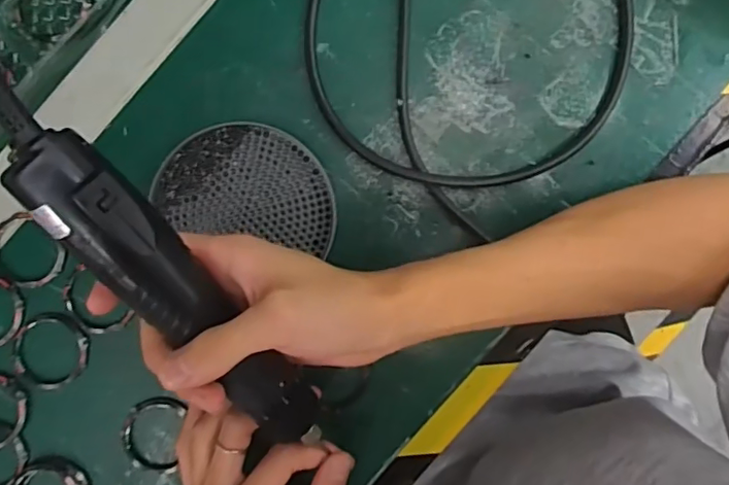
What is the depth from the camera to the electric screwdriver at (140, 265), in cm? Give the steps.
Edge pixels: (25, 144), (311, 430)
Real size across the line of sight ~ 19.9 cm
Size in pixels = sqrt((311 - 25)**2 + (430 - 144)**2) = 404 px
Focal length ~ 580 px
Depth = focal length * real size / size in pixels = 580 * 19.9 / 404 = 28.6 cm
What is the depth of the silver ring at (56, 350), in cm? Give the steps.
Edge pixels: (52, 312), (52, 389)
Real size across the line of sight ~ 5.0 cm
Size in pixels = 389 - 312 = 77 px
Depth = focal length * real size / size in pixels = 580 * 5.0 / 77 = 37.7 cm
